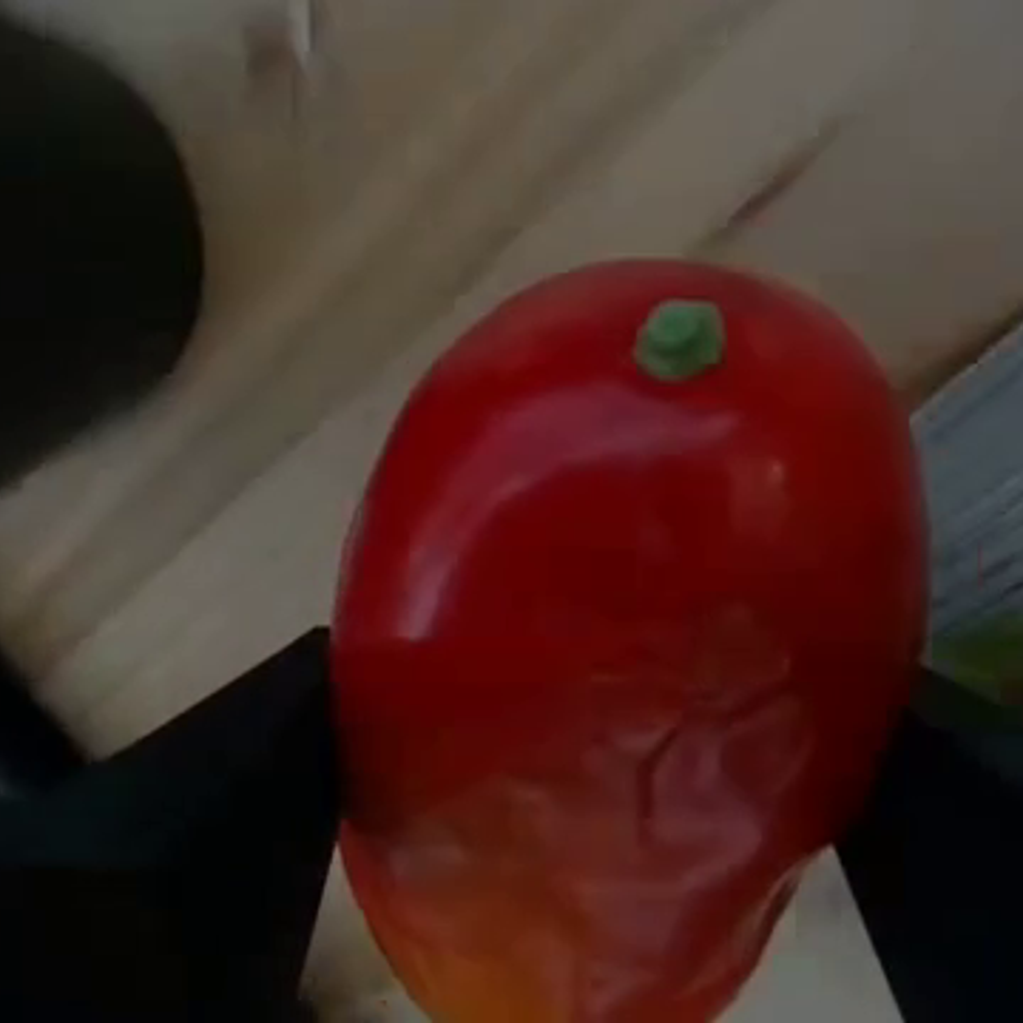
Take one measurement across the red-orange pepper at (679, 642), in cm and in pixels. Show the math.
True size ≈ 5.3 cm
Edge pixels: (333, 642), (919, 642)
Size in the image = 919 - 333 = 586 px
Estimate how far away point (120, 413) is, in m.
0.194
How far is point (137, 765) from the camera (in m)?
0.070
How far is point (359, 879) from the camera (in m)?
0.094
